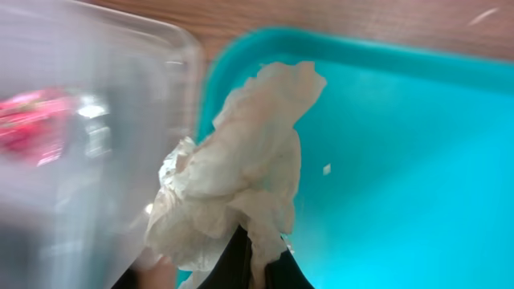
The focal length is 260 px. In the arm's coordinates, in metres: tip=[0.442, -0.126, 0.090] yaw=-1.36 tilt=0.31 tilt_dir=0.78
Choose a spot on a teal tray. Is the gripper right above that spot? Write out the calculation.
Teal tray: pixel (404, 225)
Spot straight below the gripper: (279, 167)
Gap right in the image ≈ 0.088 m
Gap up in the image ≈ -0.038 m
Image right, in the arm's axes = (cos(yaw), sin(yaw)) = (cos(-1.36), sin(-1.36)) = (0.209, -0.978)
Image up, in the arm's axes = (-sin(yaw), cos(yaw)) = (0.978, 0.209)
Move = gap right × image right + gap up × image up = 0.088 × (0.209, -0.978) + (-0.038) × (0.978, 0.209) = (-0.019, -0.094) m
Target = tip + move = (0.442, -0.126) + (-0.019, -0.094) = (0.423, -0.220) m
Distance to move = √((-0.019)² + (-0.094)²) = 0.096 m
Lined up (within 0.02 m)? 0.096 ≥ 0.02, so no
